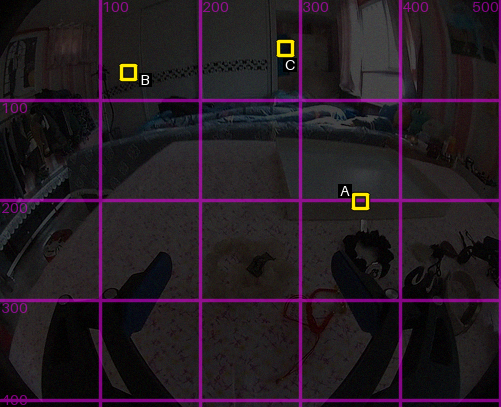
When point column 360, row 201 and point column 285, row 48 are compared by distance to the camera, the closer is point column 360, row 201.
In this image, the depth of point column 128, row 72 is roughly 2.11 m.
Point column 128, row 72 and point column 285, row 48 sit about 2.45 m from each other.
